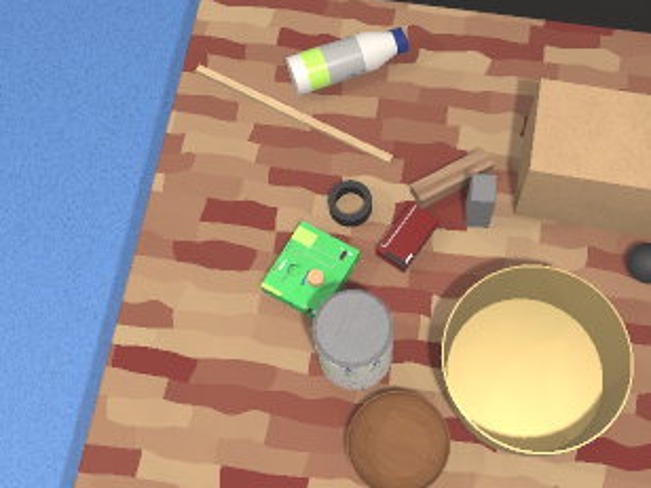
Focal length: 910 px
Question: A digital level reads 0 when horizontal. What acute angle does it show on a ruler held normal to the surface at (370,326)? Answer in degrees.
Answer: 90°

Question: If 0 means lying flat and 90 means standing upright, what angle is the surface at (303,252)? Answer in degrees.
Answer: 1°

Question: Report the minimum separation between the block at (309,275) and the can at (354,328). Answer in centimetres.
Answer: 1.2cm

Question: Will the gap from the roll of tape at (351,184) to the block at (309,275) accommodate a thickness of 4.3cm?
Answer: no

